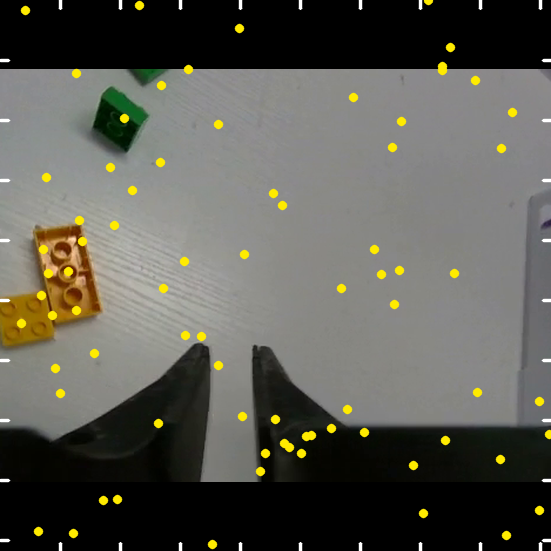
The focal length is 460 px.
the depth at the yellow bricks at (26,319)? roughly 288 millimeters
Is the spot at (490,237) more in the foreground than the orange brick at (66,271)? nope
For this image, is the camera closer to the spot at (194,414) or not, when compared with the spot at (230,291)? yep
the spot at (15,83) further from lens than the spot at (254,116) nope
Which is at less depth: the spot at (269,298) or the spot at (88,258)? the spot at (88,258)
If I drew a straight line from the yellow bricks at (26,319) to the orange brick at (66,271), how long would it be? roughly 42 millimeters
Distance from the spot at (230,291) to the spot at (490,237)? roughly 340 millimeters
